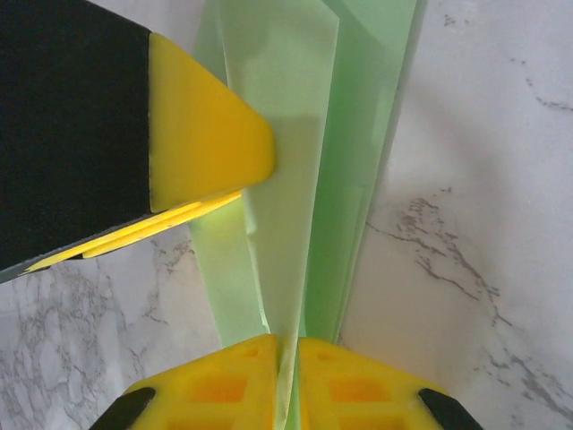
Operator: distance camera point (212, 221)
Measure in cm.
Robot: Around 12.6 centimeters.
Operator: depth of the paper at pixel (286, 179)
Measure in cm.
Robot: Around 10.0 centimeters.
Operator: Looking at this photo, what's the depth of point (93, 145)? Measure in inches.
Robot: Around 2.4 inches.
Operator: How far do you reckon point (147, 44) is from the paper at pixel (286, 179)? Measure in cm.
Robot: Around 4.9 centimeters.
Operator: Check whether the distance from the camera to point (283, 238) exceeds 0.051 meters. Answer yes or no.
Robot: Yes.
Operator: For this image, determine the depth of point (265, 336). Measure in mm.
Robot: Around 88 millimeters.
